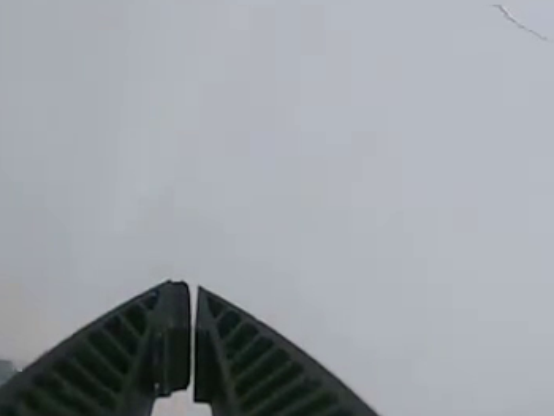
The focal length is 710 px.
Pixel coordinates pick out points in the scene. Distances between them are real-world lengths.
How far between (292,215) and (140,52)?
0.593ft

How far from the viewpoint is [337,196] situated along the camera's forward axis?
0.531m

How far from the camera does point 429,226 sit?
50.0 centimetres

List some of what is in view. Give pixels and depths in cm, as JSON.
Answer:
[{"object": "pale wall", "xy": [352, 40], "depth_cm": 51.7}]

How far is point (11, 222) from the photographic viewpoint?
60.4 cm

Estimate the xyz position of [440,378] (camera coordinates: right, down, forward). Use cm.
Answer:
(11.1, 11.6, 49.7)

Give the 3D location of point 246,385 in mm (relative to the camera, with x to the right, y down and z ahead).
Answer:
(-5, 26, 104)

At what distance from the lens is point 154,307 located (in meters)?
0.124

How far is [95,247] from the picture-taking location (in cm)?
64.9

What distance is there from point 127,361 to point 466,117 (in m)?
0.414

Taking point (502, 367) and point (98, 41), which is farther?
point (98, 41)

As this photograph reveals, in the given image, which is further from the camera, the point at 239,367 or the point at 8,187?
the point at 8,187

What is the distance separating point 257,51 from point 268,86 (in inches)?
1.14

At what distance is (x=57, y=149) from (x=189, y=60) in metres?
0.133

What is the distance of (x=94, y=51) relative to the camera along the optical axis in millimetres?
548

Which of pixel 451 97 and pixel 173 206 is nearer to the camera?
pixel 451 97

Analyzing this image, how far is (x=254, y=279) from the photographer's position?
56.8 cm

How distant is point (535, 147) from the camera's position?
466 mm
